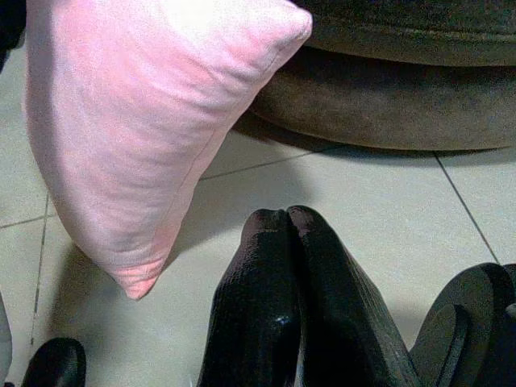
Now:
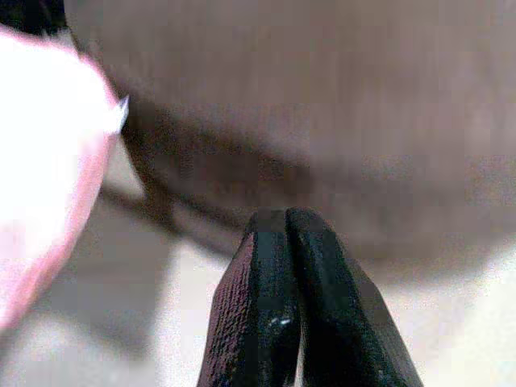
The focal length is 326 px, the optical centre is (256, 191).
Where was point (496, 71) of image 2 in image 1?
out of view
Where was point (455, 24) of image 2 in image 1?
out of view
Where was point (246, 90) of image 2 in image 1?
out of view
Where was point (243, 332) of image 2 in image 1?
on the gripper
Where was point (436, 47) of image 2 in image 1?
out of view
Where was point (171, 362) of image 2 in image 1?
hidden
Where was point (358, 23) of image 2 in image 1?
out of view
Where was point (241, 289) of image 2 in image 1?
on the gripper
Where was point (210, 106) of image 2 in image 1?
out of view
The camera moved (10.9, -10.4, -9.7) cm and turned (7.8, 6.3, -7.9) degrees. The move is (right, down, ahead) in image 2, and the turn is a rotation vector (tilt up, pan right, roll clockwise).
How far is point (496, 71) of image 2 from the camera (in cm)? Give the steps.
Same point in image 1: out of view, so can't triangulate
Depth: about 25.9 cm
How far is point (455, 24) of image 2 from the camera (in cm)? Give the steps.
Same point in image 1: out of view, so can't triangulate
Depth: about 27.6 cm
